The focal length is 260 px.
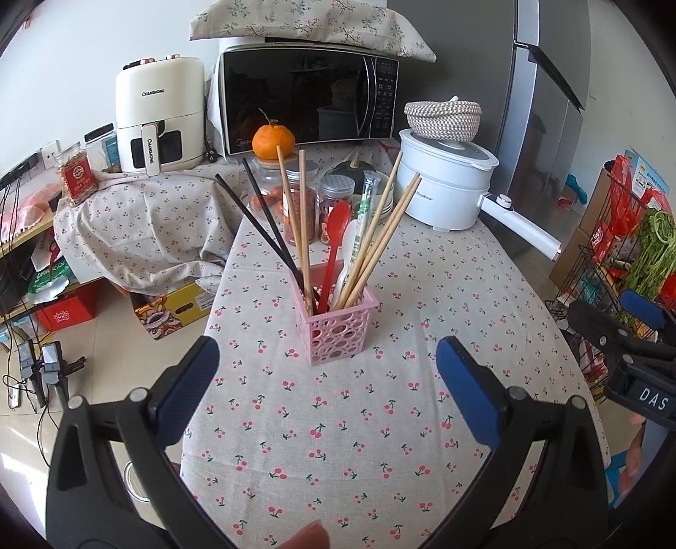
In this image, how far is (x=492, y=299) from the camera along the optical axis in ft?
1.288

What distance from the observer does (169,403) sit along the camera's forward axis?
0.064 m

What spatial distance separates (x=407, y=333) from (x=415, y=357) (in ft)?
0.131

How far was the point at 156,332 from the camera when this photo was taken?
1.999 ft

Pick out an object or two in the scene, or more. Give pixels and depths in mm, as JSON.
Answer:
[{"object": "red spoon", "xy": [333, 249], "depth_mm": 293}, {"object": "table", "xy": [380, 443], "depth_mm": 228}, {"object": "pink holder", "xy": [336, 327], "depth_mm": 268}]

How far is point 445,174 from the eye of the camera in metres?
0.445

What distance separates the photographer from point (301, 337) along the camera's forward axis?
1.078 feet

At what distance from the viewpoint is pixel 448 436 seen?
226 mm

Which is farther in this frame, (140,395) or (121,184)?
(121,184)

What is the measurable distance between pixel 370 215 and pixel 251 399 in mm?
244

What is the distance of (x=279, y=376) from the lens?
0.951 ft

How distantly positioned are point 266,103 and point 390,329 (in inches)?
20.08

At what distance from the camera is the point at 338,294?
29.6 centimetres

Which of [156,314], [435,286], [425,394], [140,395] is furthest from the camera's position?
[156,314]

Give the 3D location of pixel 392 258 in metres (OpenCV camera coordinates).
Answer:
(0.120, -0.013, 0.464)

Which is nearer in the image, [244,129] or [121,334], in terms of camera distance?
[244,129]

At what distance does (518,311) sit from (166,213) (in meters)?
0.755

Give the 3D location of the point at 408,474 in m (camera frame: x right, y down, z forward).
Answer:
(0.086, 0.220, 0.197)
